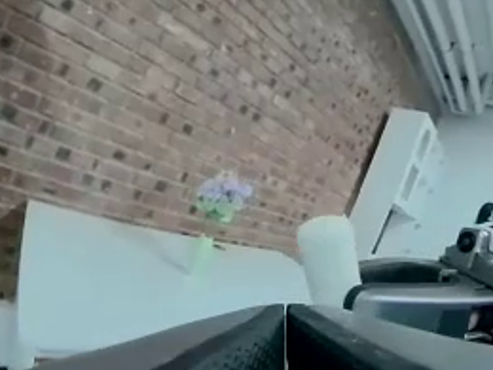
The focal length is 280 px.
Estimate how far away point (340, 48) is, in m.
1.65
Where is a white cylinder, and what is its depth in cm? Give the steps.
Pixel: (327, 240)
Edge pixels: (303, 266), (357, 257)
Size in pixels = sqrt((357 - 303)^2 + (266 - 257)^2) = 55 px
Physical size ≈ 3.6 cm
Distance = focal length * physical size / size in pixels = 280 * 3.6 / 55 = 18.3 cm
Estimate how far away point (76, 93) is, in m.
0.80
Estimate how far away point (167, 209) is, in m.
1.15
